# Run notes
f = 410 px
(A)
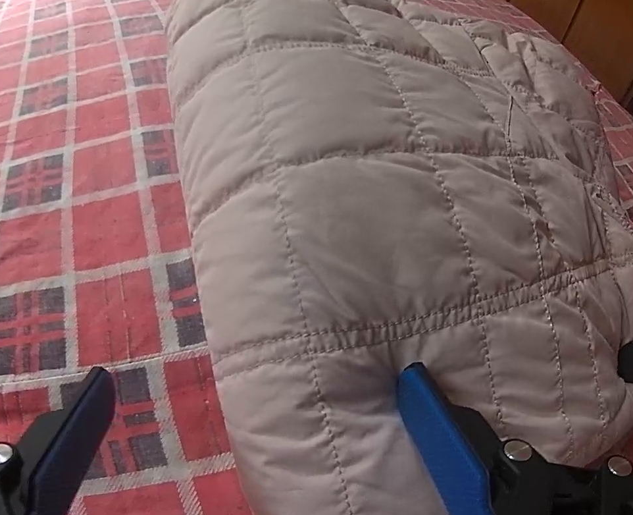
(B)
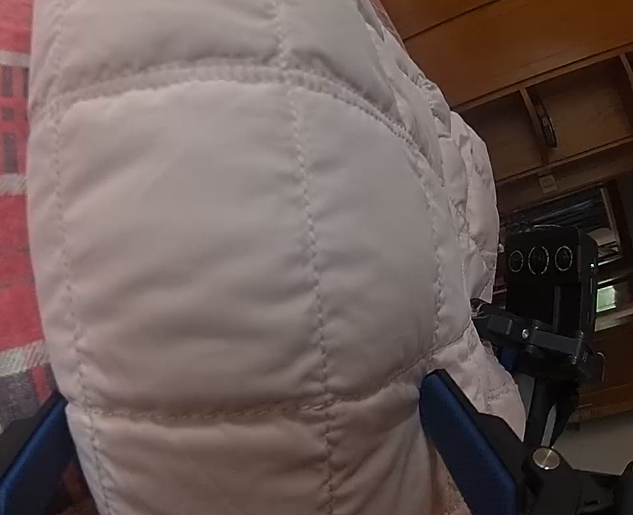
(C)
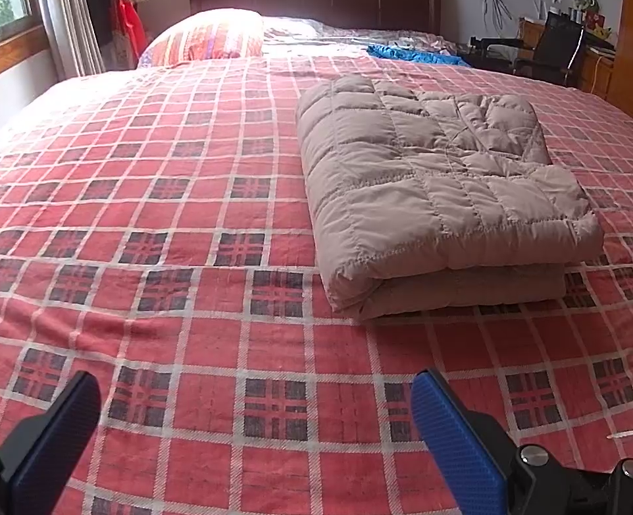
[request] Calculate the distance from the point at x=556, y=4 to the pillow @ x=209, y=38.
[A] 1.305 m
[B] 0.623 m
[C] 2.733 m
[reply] [C] 2.733 m
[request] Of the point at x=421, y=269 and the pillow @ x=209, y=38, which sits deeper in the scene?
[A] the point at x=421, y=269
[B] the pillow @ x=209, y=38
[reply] [B] the pillow @ x=209, y=38
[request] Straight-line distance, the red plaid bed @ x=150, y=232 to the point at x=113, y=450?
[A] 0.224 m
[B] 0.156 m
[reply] [A] 0.224 m
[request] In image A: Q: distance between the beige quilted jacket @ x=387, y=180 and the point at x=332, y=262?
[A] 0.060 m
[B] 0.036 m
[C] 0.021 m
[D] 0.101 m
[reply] [B] 0.036 m
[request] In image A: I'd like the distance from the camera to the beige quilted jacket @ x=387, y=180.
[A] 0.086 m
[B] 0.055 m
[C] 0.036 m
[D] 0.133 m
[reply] [D] 0.133 m
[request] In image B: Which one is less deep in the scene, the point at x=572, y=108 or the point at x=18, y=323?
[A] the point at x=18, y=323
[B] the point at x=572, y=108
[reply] [A] the point at x=18, y=323
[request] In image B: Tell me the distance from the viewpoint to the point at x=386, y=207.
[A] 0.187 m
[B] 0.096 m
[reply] [B] 0.096 m
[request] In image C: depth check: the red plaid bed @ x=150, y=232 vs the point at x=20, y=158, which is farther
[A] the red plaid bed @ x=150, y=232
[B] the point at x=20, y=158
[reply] [B] the point at x=20, y=158
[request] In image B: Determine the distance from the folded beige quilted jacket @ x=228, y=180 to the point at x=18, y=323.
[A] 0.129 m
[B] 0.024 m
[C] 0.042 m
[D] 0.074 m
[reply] [D] 0.074 m
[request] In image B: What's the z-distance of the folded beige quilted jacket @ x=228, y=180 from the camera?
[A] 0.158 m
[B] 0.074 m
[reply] [B] 0.074 m
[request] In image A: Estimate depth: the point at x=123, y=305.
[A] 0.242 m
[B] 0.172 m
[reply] [B] 0.172 m
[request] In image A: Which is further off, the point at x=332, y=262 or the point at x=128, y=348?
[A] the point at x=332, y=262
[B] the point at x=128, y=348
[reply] [B] the point at x=128, y=348
